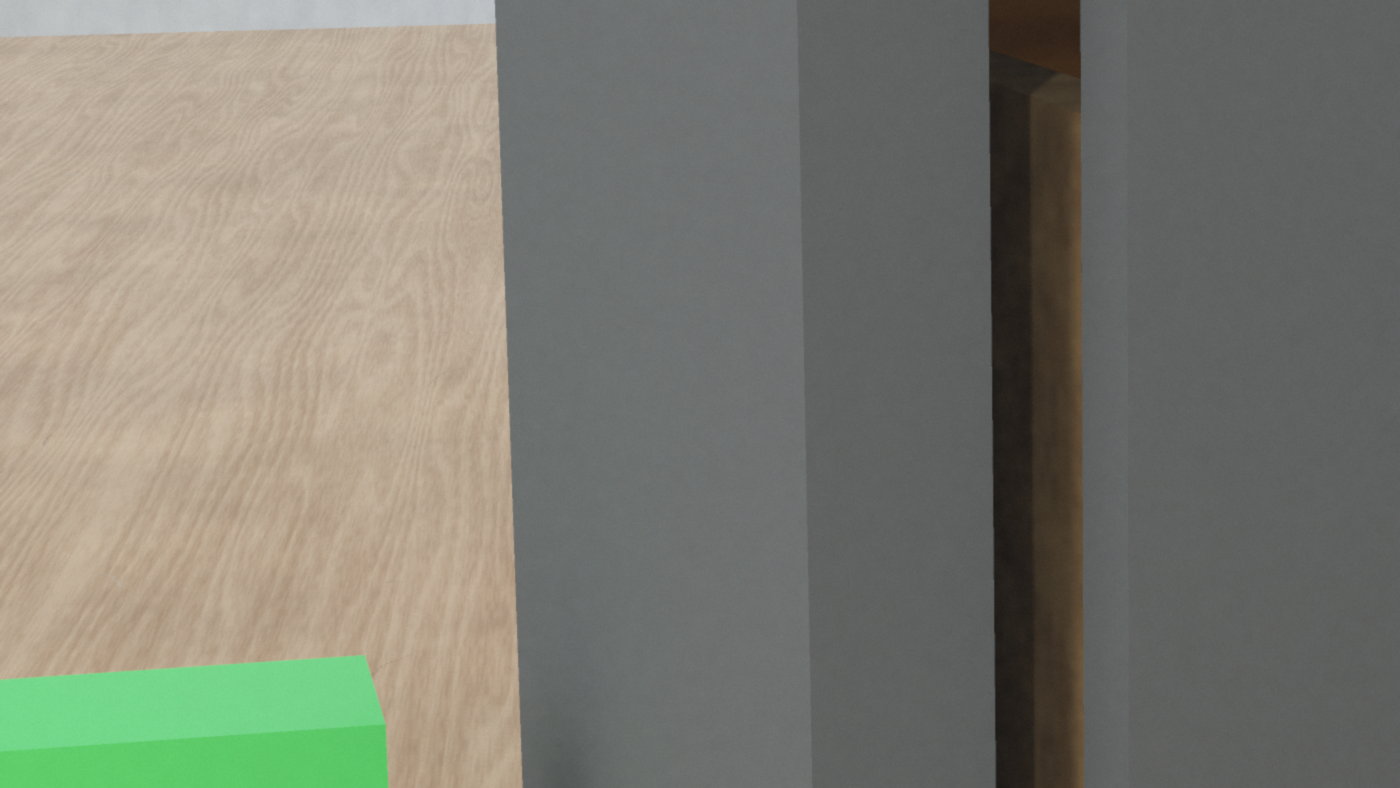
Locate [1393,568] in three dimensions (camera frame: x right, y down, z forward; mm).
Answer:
(55, 14, 285)

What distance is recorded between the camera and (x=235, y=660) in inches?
22.71

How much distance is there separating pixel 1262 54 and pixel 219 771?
164mm

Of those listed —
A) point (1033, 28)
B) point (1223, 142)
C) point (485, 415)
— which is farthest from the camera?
point (485, 415)

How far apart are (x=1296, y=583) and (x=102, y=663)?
328mm

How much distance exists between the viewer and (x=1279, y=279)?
279 mm

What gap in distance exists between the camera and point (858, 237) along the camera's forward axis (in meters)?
0.284

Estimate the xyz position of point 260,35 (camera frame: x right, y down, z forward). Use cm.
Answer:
(-21.0, -17.2, 171.0)

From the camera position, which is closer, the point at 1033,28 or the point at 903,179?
the point at 903,179

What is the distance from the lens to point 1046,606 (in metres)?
0.311

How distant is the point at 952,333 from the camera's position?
0.287m

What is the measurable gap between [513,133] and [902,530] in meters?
0.162

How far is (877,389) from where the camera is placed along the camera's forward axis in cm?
28.6

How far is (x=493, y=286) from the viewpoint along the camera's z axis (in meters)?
0.946

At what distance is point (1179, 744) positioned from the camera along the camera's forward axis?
284 mm

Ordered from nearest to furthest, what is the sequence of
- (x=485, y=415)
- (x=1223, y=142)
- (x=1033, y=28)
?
(x=1223, y=142), (x=1033, y=28), (x=485, y=415)

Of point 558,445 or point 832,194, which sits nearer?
point 832,194

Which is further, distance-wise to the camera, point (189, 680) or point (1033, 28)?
point (1033, 28)

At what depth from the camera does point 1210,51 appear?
274 millimetres

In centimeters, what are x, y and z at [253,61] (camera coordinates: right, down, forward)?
(-19.8, -14.7, 158.2)

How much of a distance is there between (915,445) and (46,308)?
0.668 m

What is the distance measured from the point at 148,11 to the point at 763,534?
4.160 meters

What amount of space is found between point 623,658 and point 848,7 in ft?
0.390
